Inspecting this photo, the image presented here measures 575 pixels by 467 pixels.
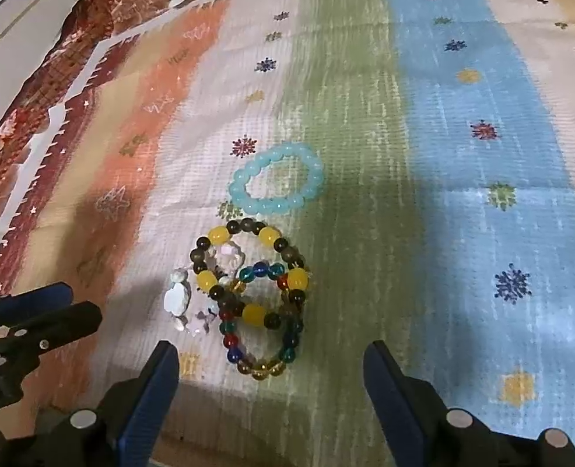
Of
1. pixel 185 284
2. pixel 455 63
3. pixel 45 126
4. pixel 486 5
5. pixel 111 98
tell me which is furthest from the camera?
pixel 45 126

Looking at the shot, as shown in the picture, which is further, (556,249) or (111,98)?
(111,98)

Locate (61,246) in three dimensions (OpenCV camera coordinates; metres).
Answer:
(-0.229, 0.009, 0.312)

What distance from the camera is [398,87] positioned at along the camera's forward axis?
27.2 cm

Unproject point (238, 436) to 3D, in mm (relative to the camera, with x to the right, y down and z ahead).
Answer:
(-28, 116, 180)

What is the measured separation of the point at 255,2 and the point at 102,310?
0.444m

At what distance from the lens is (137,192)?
12.10 inches

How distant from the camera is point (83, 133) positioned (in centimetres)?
41.2

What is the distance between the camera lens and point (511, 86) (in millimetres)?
236

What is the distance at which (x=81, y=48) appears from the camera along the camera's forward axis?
0.597m

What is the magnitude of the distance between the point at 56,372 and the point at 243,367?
17.2 centimetres

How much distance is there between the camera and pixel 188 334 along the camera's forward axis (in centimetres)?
22.0

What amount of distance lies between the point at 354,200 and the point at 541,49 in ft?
0.839

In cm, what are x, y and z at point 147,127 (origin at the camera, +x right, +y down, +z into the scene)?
(-14.8, -11.5, 35.2)

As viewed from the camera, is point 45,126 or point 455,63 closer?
point 455,63

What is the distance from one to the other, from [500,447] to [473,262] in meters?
0.142

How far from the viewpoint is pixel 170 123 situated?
34.2 cm

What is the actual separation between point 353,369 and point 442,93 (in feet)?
0.721

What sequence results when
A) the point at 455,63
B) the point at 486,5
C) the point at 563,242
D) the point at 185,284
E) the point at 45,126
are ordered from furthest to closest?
1. the point at 45,126
2. the point at 486,5
3. the point at 455,63
4. the point at 185,284
5. the point at 563,242

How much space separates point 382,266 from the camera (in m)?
0.205

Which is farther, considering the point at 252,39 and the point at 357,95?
the point at 252,39

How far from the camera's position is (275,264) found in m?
0.225

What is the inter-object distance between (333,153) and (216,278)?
123mm
